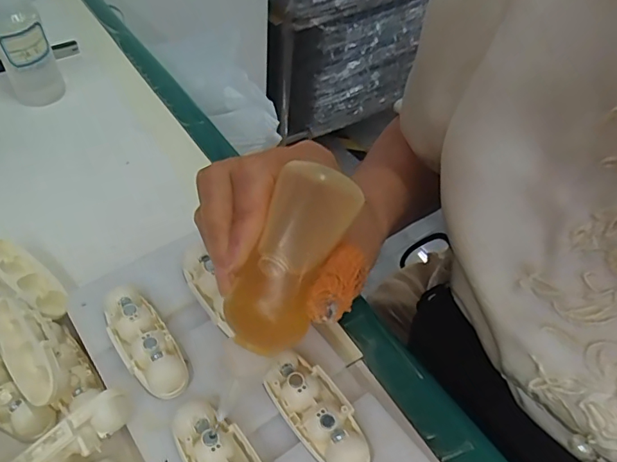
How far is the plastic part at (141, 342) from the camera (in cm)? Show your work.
Edges: (110, 291), (178, 396)
Actual size ≈ 6.0 cm
Size in the image = √((178 - 110)² + (396 - 291)²) = 125 px
Focal length ≈ 480 px
Distance = focal length × actual size / size in the image = 480 × 6.0 / 125 = 23.0 cm
